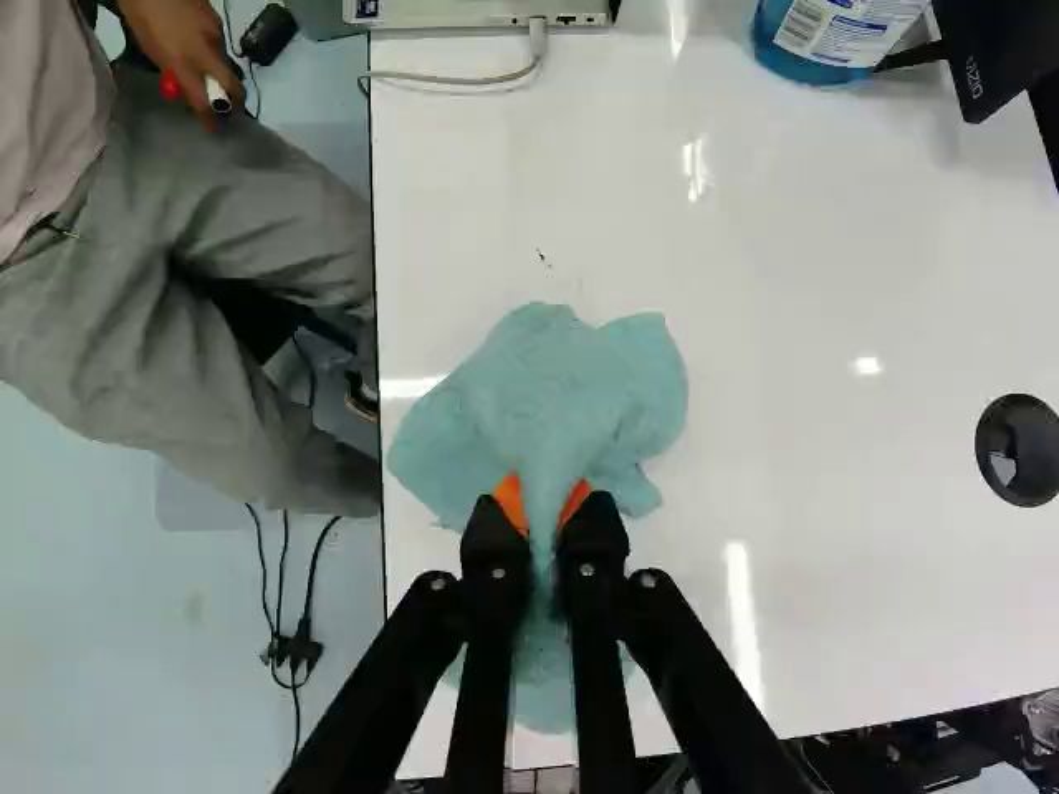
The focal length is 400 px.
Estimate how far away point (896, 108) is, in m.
0.33
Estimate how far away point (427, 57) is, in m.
0.32
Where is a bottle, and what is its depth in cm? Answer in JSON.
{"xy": [821, 42], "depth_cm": 29.1}
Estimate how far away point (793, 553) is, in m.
0.28
